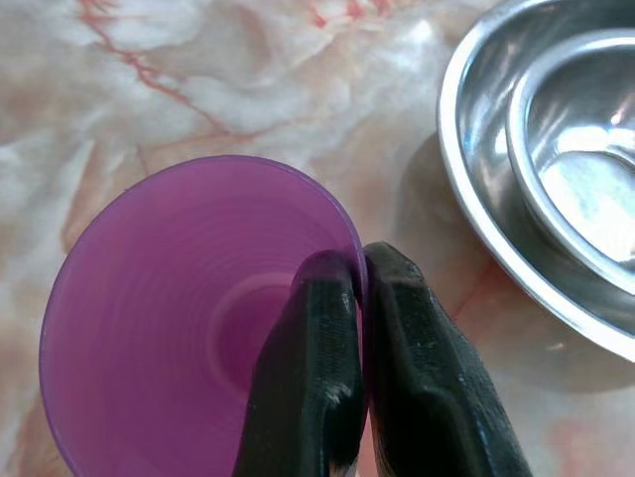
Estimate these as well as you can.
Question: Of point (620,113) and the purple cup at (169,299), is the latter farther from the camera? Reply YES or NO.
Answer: NO

